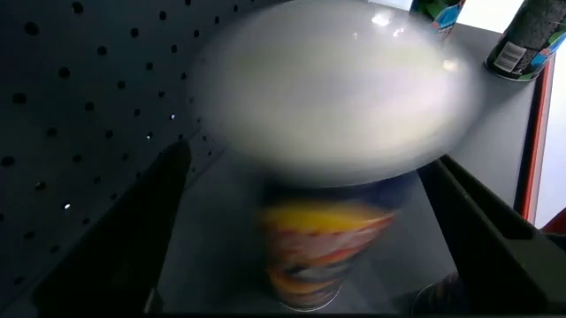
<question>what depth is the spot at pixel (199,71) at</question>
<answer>27.4 cm</answer>
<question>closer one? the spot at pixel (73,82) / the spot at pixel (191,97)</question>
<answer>The spot at pixel (73,82)</answer>
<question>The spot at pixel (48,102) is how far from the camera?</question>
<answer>18.0 cm</answer>
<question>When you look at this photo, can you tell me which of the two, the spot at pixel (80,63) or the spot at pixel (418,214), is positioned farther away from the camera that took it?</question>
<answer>The spot at pixel (418,214)</answer>
